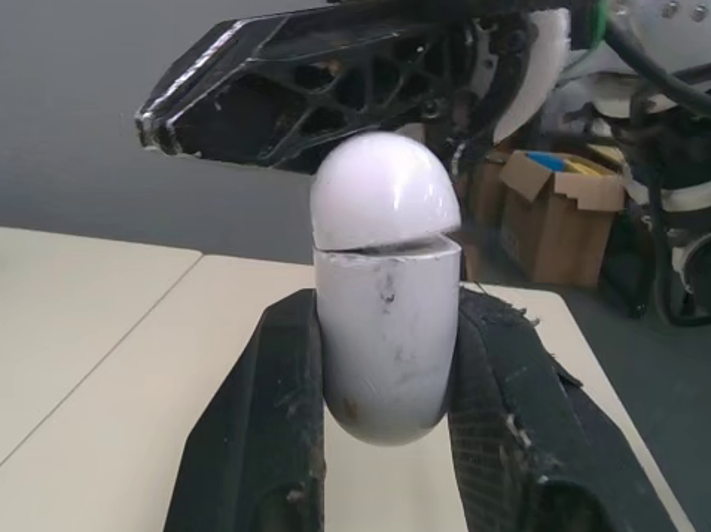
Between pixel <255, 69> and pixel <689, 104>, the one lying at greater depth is pixel <689, 104>.
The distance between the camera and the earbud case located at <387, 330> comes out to 8 centimeters.
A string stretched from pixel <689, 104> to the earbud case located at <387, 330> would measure 15 centimeters.
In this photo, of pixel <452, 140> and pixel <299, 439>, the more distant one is pixel <452, 140>.
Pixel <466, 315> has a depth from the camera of 8 centimeters.
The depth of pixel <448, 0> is 11 centimeters.
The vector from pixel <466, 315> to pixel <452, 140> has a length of 7 centimeters.
